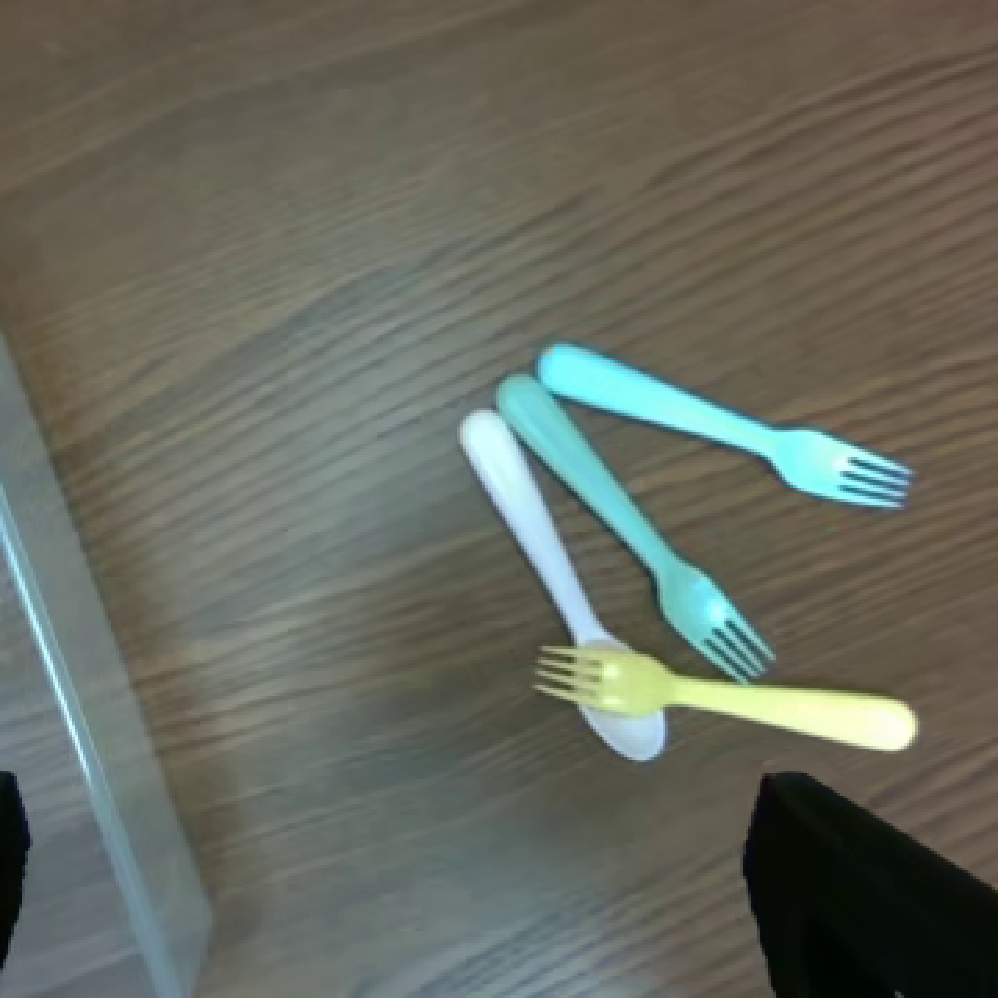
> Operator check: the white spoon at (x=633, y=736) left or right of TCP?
Right
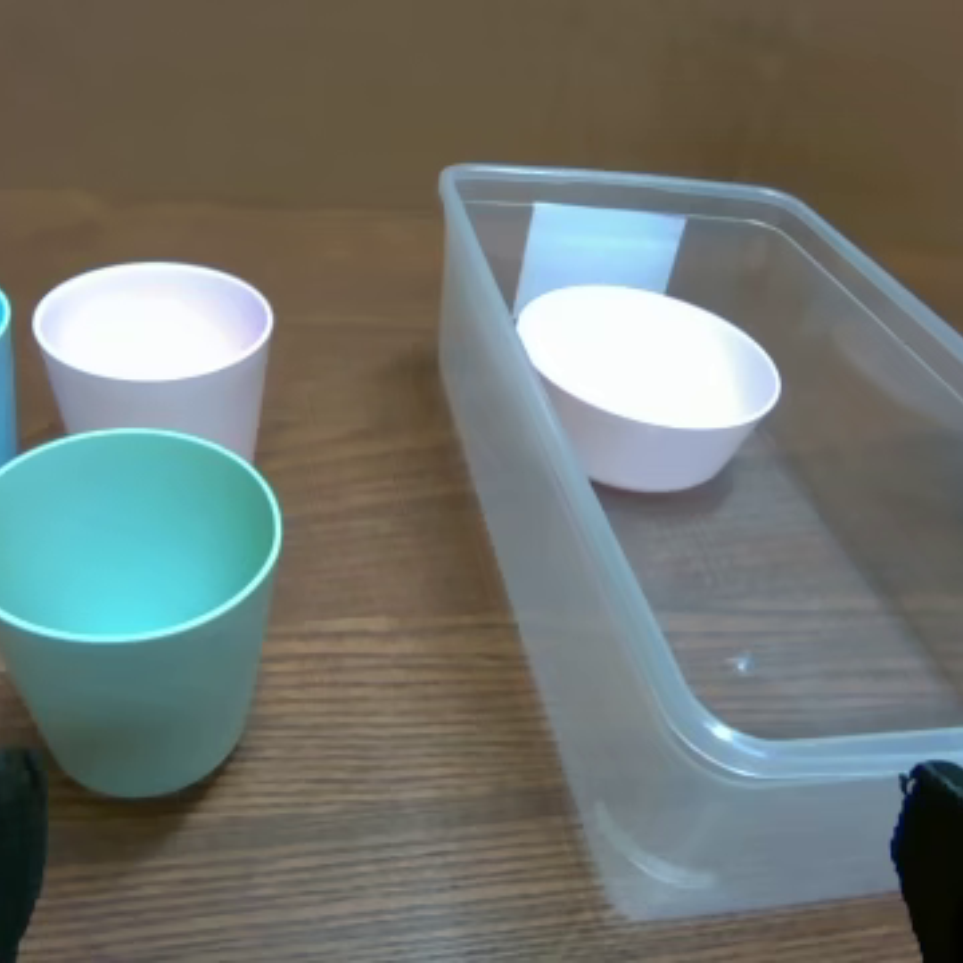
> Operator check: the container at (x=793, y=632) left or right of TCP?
Right
